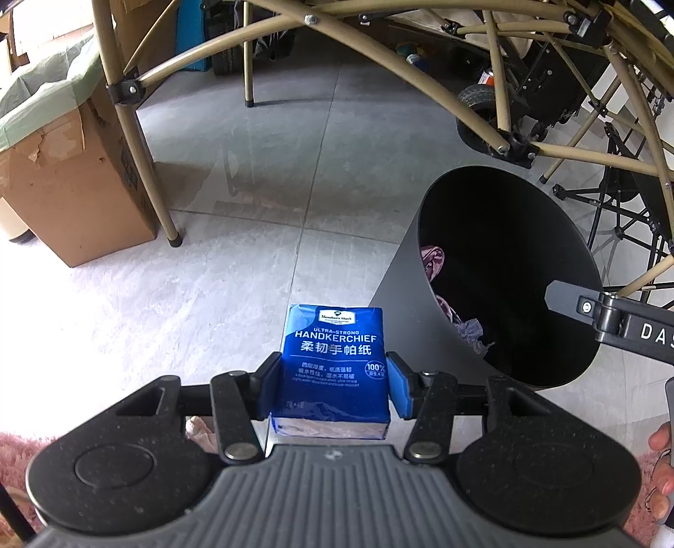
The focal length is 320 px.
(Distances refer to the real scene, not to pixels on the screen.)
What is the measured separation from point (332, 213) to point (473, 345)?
1.089 ft

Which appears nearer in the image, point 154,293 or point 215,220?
point 154,293

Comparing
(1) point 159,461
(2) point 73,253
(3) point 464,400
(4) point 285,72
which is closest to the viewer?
(1) point 159,461

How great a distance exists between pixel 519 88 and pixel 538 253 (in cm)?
53.1

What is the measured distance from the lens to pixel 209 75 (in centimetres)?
73.2

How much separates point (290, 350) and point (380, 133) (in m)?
0.677

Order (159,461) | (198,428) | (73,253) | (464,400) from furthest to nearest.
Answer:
(73,253), (198,428), (464,400), (159,461)

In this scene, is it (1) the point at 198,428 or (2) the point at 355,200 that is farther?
(2) the point at 355,200

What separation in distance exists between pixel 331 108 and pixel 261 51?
0.768 feet

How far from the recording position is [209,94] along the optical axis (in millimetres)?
689

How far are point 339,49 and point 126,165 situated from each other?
88.3cm

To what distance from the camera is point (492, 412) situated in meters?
0.072

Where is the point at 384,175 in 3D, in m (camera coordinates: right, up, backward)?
(0.102, 0.222, -0.626)

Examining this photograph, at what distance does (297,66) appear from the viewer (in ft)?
2.605

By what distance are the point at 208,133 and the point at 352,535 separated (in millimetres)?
755

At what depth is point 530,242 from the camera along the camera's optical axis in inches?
12.85

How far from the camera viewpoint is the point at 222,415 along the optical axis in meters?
0.072

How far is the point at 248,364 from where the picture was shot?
43.3 centimetres

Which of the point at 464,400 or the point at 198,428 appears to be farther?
the point at 198,428

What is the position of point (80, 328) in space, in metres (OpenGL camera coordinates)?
(-0.437, -0.080, -0.404)

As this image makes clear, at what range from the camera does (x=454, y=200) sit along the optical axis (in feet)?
1.013

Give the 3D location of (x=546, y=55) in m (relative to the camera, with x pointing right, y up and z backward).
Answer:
(0.468, 0.503, -0.439)

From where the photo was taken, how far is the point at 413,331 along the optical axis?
0.821 ft
